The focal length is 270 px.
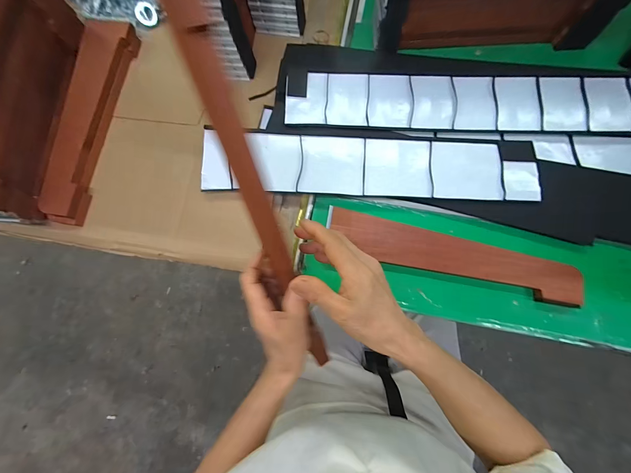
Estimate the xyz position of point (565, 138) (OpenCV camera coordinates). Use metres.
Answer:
(0.376, -0.148, 0.409)

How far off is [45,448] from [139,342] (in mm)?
513

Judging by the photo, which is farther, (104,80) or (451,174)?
(104,80)

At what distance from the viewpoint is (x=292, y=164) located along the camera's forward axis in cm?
40.4

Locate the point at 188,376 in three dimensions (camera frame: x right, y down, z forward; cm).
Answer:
(-47.3, 52.1, 101.2)

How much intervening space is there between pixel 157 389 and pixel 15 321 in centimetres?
74.4

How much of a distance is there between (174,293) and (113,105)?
0.80 m

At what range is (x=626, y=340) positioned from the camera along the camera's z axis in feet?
1.20

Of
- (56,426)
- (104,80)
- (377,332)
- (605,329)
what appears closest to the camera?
(377,332)

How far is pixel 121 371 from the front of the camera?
1009 millimetres

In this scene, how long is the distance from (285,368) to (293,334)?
4.4cm

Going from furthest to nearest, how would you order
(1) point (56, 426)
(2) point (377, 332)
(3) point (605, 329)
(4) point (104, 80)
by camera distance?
(1) point (56, 426) > (4) point (104, 80) > (3) point (605, 329) > (2) point (377, 332)

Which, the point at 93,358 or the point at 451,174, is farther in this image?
the point at 93,358

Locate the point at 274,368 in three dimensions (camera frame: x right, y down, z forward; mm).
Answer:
(-42, 137, 282)

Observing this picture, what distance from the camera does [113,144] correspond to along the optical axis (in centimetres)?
45.4

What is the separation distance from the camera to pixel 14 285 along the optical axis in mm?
1189

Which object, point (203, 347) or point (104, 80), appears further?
point (203, 347)

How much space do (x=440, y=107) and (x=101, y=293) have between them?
4.363ft

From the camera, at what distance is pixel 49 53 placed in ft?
1.38

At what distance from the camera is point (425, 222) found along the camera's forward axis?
40.6cm

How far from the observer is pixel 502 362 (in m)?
0.96

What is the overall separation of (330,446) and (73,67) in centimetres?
66.4

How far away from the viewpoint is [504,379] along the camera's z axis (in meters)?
0.95
